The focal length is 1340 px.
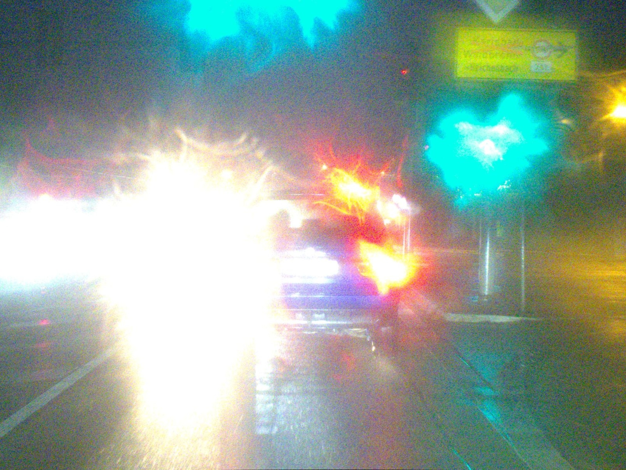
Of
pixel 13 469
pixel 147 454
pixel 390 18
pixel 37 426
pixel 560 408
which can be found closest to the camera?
pixel 13 469

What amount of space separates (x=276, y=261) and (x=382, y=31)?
36.7ft

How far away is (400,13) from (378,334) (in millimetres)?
11454

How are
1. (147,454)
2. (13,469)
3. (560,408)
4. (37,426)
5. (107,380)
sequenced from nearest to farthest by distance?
(13,469), (147,454), (37,426), (560,408), (107,380)

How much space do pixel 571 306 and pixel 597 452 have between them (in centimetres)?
1247

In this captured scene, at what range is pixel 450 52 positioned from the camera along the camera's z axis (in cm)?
2289

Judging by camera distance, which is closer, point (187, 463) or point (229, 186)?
point (187, 463)

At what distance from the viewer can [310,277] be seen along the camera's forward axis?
1246 cm

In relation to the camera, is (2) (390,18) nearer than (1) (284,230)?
No

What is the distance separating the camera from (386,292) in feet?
41.0

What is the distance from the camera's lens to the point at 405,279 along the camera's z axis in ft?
41.3

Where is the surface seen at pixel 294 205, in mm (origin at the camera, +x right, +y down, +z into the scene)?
(-172, -274, 12493)

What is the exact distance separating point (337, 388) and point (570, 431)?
3.28 meters

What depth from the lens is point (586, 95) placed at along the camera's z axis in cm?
2268

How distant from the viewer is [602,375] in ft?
42.0

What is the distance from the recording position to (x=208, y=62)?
34395mm

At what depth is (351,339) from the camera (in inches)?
492

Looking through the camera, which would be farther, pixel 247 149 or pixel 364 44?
pixel 364 44

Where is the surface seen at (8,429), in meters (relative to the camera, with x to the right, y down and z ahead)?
(-2.07, 1.31, 9.14)

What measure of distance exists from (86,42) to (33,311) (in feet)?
53.0

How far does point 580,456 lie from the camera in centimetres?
828

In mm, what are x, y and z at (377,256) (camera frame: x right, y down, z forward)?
(605, 201, 12508)

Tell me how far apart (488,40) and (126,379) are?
1239 cm
